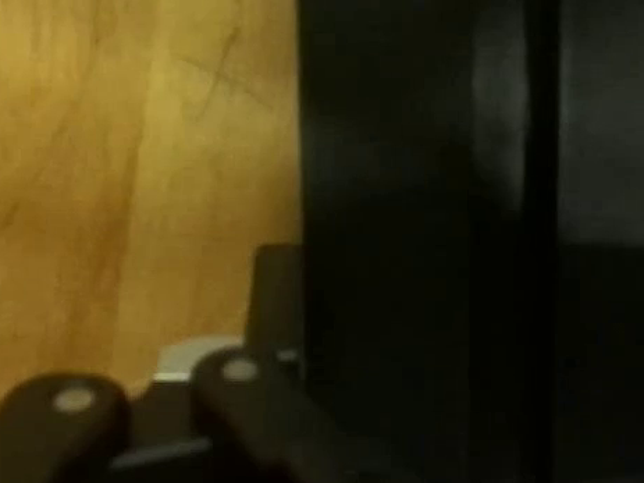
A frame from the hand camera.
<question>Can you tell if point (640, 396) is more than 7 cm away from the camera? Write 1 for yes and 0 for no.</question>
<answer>1</answer>
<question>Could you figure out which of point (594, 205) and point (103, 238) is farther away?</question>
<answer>point (103, 238)</answer>
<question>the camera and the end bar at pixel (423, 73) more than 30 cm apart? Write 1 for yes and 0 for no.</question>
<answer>0</answer>
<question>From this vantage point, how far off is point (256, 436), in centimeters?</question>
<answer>10.8 cm</answer>
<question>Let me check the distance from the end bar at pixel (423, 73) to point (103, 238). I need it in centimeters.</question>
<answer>6.3 cm</answer>
